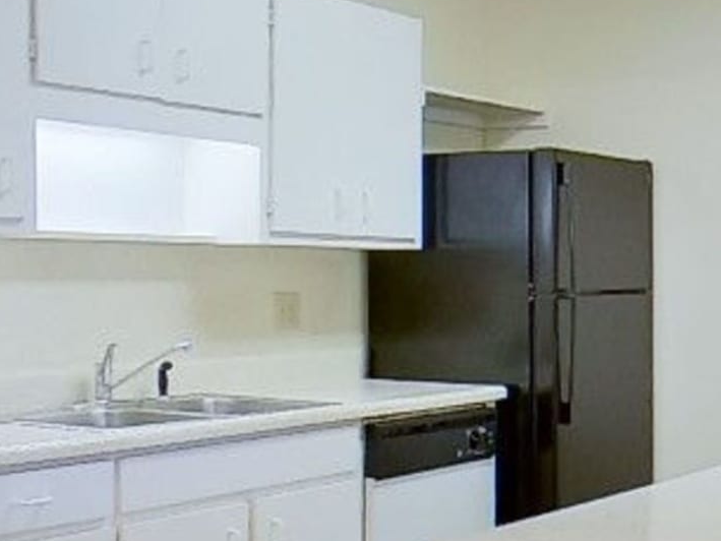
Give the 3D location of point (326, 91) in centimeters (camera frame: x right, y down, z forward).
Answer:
(-11, -56, 445)

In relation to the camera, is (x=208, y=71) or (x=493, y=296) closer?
(x=208, y=71)

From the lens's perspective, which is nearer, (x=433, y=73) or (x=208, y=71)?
(x=208, y=71)

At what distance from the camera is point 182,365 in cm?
443

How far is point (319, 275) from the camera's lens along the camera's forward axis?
197 inches

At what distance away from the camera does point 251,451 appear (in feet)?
12.2

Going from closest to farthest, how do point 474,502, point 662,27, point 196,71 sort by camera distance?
1. point 196,71
2. point 474,502
3. point 662,27

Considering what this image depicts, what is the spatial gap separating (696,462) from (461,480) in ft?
4.31

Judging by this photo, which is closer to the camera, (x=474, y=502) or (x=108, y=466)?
(x=108, y=466)

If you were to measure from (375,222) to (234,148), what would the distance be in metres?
0.68

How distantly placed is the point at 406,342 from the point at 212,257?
886 millimetres

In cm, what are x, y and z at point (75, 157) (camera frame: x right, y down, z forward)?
(-82, -33, 407)

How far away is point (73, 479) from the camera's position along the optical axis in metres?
3.21

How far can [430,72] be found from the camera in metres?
5.51

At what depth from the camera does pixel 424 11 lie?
5.52m

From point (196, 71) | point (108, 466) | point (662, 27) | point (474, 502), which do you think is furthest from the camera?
point (662, 27)

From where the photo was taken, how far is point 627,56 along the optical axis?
562 cm

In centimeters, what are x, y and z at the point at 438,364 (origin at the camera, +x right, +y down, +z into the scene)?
(28, 33, 499)

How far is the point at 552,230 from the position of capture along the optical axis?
188 inches

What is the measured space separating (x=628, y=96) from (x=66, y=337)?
2.63 meters

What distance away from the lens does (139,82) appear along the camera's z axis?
148 inches

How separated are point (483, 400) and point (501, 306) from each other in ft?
1.12

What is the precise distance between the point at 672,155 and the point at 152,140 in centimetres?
225
